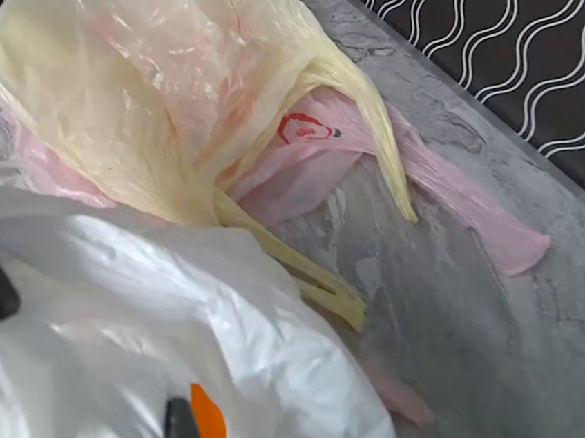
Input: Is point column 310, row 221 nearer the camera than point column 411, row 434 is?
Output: no
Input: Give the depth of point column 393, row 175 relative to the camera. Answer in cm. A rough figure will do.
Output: The depth is 44cm.
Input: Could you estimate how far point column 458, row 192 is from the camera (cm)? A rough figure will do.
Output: Somewhere near 48cm.
